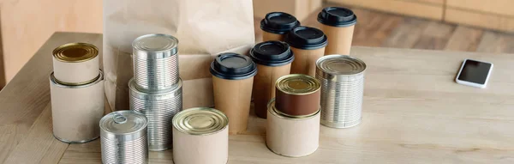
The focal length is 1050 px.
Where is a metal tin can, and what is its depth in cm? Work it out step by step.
Position in the image: (341, 90)
Edge pixels: (339, 55), (342, 127)
Span in the image = √((342 − 339)² + (127 − 55)²) = 72 px
True span ≈ 13.8 cm
Distance = focal length × true span ÷ span in the image = 1050 × 13.8 ÷ 72 = 201.2 cm
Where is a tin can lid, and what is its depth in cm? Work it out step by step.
Position in the image: (200, 121)
Edge pixels: (173, 121), (228, 120)
Span in the image = √((228 − 173)² + (121 − 120)²) = 55 px
True span ≈ 9.8 cm
Distance = focal length × true span ÷ span in the image = 1050 × 9.8 ÷ 55 = 187.1 cm
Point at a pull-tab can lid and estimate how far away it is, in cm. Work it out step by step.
Position in the image: (123, 123)
Edge pixels: (100, 124), (147, 121)
Span in the image = √((147 − 100)² + (124 − 121)²) = 47 px
True span ≈ 8.4 cm
Distance = focal length × true span ÷ span in the image = 1050 × 8.4 ÷ 47 = 187.7 cm
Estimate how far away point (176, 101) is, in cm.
193.0
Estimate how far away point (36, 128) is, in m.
2.03
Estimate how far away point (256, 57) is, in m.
2.01
